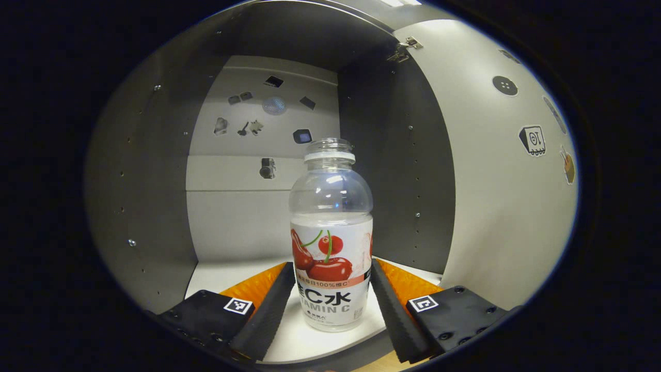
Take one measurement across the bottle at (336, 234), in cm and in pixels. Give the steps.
True span ~ 5.6 cm
Opposite edges: (291, 234), (371, 234)
Span in pixels = 371 - 291 = 80 px
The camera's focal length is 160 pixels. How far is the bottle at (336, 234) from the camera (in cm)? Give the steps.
Depth = focal length * true span / span in pixels = 160 * 5.6 / 80 = 11.2 cm
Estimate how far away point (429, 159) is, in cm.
22.0
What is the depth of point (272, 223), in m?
0.337
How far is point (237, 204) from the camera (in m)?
0.298
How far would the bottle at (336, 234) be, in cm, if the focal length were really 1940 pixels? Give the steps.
Depth = focal length * true span / span in pixels = 1940 * 5.6 / 80 = 135.8 cm
